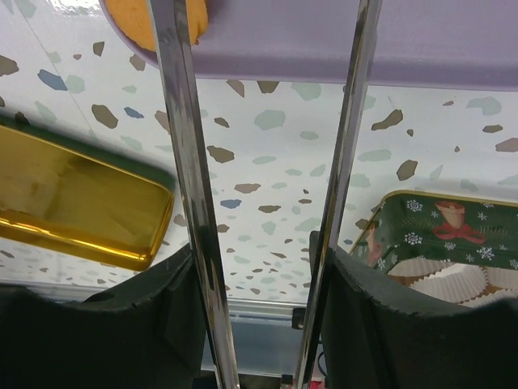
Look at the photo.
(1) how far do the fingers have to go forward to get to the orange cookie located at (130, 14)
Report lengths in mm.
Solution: 61mm
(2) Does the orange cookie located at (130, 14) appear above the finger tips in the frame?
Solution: yes
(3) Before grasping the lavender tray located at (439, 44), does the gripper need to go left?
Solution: no
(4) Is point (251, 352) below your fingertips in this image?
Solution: yes
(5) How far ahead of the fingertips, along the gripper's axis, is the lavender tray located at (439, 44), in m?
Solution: 0.067m
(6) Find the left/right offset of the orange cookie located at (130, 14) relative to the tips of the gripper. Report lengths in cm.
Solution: 5.5cm to the left
